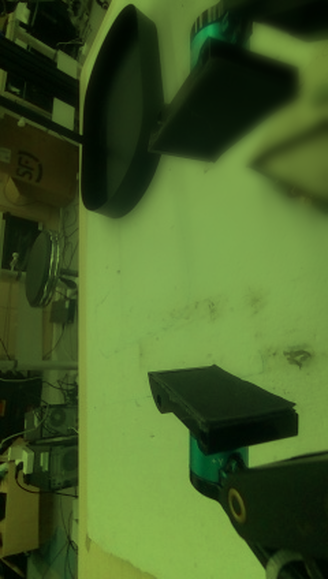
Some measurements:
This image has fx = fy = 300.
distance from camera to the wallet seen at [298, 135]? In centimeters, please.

15.0 centimetres

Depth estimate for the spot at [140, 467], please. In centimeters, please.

26.8 centimetres

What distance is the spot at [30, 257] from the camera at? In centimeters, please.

130.5 centimetres

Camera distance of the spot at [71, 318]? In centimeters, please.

224.0 centimetres

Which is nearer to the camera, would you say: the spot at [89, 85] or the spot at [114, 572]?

the spot at [114, 572]

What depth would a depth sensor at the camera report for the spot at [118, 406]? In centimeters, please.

31.3 centimetres

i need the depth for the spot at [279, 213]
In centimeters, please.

18.9 centimetres

